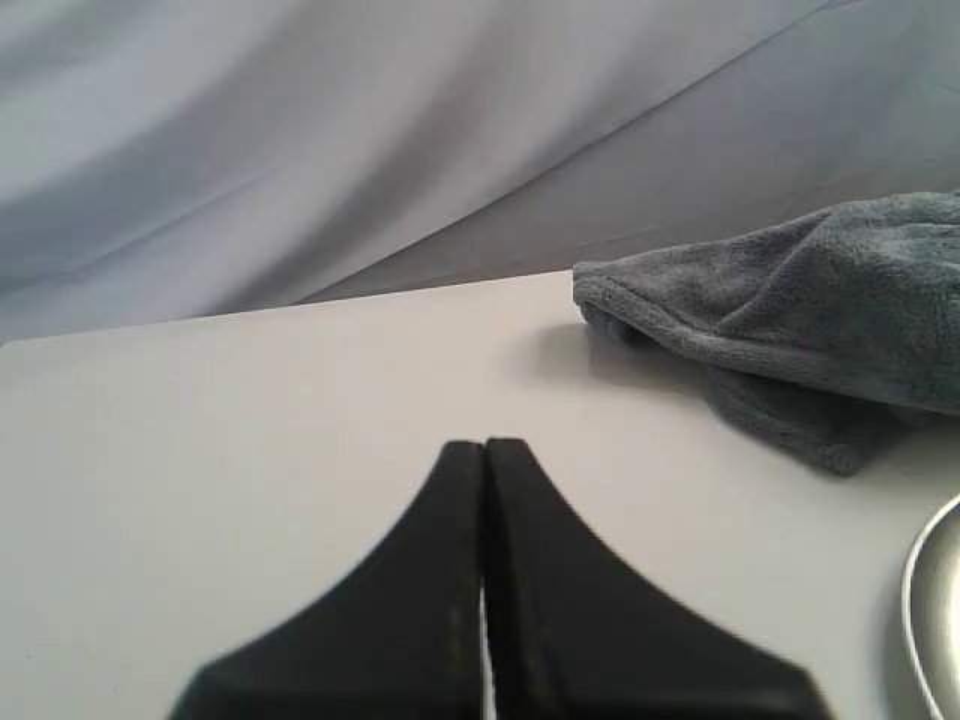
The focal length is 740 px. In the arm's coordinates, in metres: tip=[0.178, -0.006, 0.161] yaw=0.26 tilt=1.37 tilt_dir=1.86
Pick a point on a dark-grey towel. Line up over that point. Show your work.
Dark-grey towel: pixel (821, 315)
Spot straight below the gripper: below the image
Error right in the image: about 0.179 m
Error up in the image: about 0.287 m
Image right, in the arm's axes = (cos(yaw), sin(yaw)) = (cos(0.26), sin(0.26)) = (0.966, 0.257)
Image up, in the arm's axes = (-sin(yaw), cos(yaw)) = (-0.257, 0.966)
Move = error right * image right + error up * image up = 0.179 * (0.966, 0.257) + 0.287 * (-0.257, 0.966) = (0.099, 0.323) m
Target = tip + move = (0.178, -0.006) + (0.099, 0.323) = (0.277, 0.317) m
Distance to move = sqrt(0.099^2 + 0.323^2) = 0.338 m
Already lined up (within 0.02 m)? 0.338 >= 0.02, so no
